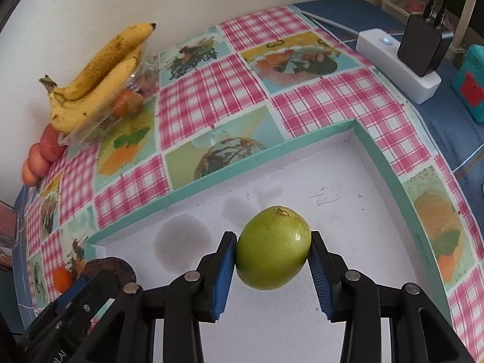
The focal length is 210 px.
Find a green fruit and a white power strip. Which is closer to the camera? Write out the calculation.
Green fruit: at (273, 246), depth ≈ 9.9 cm
White power strip: at (376, 45), depth ≈ 18.6 cm
Comparison: 9.9 < 18.6
Closer to the camera: green fruit
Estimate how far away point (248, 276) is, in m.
0.103
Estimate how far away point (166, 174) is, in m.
0.188
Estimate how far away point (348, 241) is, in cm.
14.8
